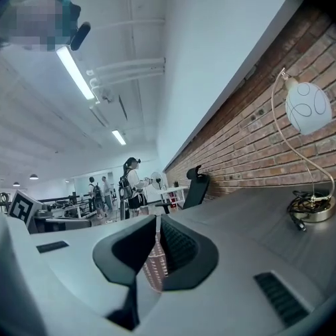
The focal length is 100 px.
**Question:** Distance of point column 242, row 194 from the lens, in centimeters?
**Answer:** 56.9

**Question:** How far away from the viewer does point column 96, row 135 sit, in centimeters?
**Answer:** 371.6

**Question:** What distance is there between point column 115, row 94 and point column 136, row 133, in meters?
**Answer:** 2.300

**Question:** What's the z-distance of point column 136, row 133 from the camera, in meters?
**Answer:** 4.079

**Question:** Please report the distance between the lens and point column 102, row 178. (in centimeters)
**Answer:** 427.1

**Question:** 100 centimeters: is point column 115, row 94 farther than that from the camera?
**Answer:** yep

